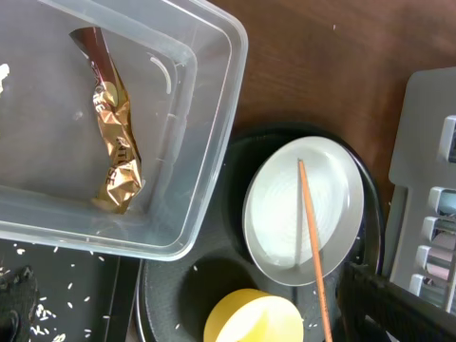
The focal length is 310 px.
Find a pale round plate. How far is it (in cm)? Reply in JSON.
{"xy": [276, 232], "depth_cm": 38.6}
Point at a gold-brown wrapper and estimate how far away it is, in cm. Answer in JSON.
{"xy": [123, 185], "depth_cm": 27.7}
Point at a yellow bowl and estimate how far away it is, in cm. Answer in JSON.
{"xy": [256, 317], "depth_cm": 38.5}
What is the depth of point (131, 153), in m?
0.277
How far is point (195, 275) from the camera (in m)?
0.350
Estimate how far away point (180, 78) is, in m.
0.317
